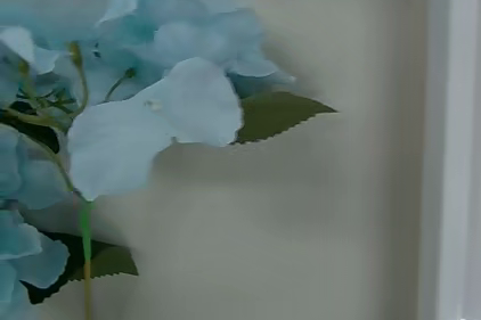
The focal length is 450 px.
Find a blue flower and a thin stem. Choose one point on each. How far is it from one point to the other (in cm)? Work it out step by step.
Blue flower: pixel (111, 148), depth ≈ 14.7 cm
Thin stem: pixel (86, 297), depth ≈ 27.9 cm
Difference across the image ≈ 11.0 cm
Depth difference = 27.9 - 14.7 = 13.2 cm
Total distance = sqrt(difference across the image^2 + depth difference^2) = sqrt(11.0^2 + 13.2^2) = 17.2 cm
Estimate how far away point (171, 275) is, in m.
0.274
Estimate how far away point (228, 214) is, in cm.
26.2
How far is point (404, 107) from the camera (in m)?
0.237
